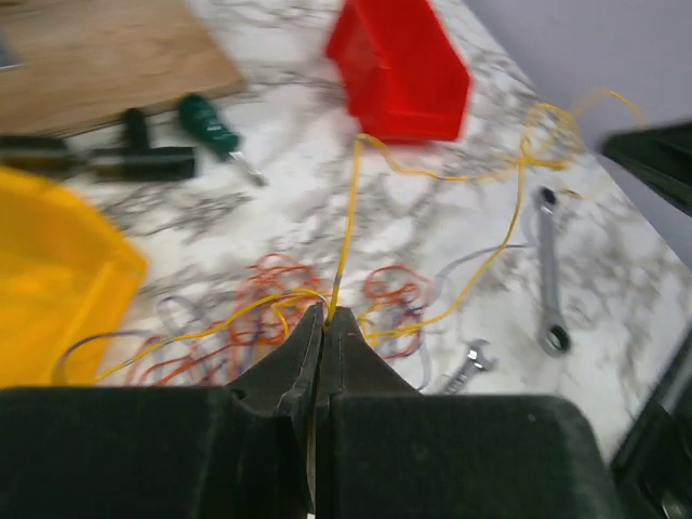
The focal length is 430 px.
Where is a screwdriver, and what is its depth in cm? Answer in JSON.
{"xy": [198, 118], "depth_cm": 34.6}
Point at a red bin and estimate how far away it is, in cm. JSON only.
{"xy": [407, 81], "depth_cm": 52.6}
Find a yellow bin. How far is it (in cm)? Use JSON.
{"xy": [70, 270], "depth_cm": 27.6}
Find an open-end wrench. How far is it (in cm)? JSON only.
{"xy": [554, 335], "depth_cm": 44.1}
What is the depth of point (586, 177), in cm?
62.1
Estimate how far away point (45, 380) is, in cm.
21.1
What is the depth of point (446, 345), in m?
0.380
